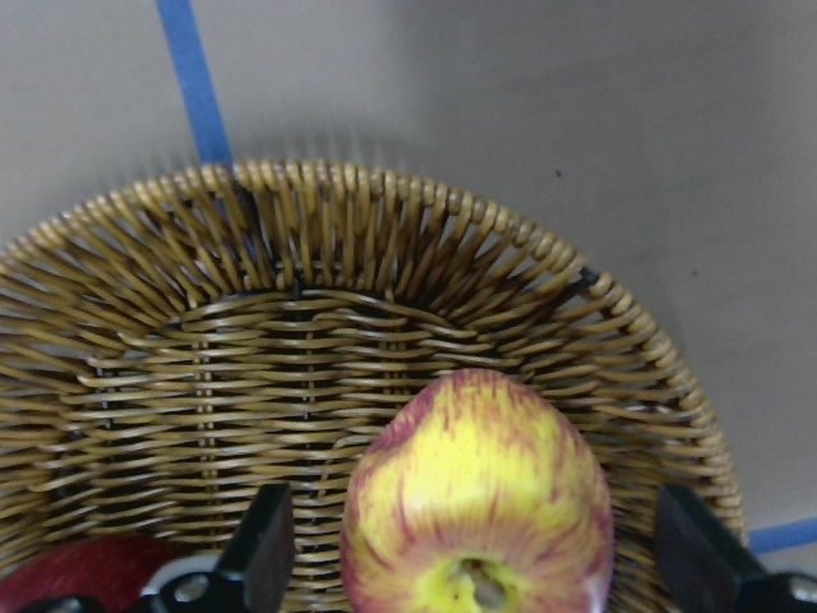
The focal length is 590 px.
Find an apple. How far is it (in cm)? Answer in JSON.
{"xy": [478, 510], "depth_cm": 12.4}
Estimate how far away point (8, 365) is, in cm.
16.5
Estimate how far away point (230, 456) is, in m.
0.19
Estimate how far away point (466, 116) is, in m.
0.18
